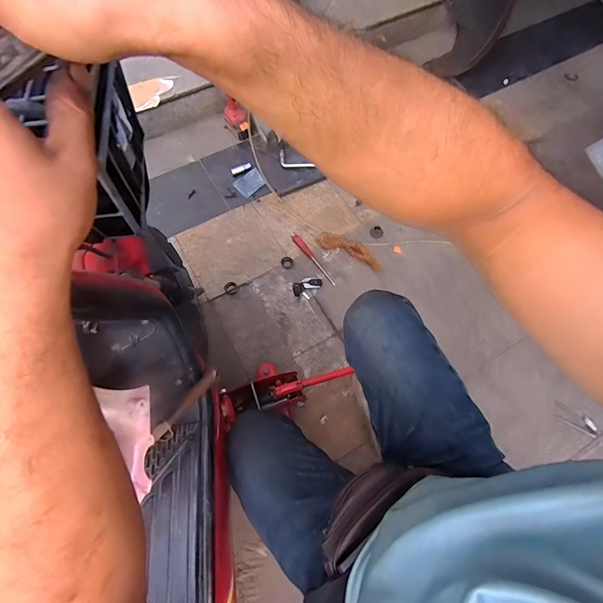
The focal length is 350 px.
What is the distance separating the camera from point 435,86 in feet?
0.688

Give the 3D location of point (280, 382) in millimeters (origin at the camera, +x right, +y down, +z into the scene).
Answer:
(-54, 212, 918)

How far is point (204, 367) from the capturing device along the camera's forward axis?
636 millimetres

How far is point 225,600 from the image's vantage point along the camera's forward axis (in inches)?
22.17

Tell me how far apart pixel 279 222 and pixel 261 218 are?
66 mm

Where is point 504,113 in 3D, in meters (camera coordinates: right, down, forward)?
(0.874, -0.808, 1.502)

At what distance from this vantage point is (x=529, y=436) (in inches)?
36.44

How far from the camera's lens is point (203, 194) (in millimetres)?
1310

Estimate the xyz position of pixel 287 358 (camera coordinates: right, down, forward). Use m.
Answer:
(-0.042, 0.169, 1.046)

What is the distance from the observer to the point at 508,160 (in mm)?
227

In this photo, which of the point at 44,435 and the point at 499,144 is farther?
the point at 499,144

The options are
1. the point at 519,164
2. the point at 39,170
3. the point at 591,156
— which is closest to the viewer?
the point at 39,170

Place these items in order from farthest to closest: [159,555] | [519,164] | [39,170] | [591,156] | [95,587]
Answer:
[591,156] > [159,555] > [519,164] > [95,587] > [39,170]

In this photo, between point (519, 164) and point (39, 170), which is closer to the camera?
point (39, 170)

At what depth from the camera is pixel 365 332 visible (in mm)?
557

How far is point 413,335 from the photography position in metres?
0.564

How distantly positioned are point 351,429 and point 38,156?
0.927m

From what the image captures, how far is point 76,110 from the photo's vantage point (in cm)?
19.2

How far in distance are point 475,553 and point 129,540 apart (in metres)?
0.232

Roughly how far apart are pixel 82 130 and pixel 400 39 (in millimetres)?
1887

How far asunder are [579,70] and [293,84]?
2017mm

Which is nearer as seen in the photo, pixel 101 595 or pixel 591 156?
pixel 101 595

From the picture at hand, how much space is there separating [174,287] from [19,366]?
0.580 metres
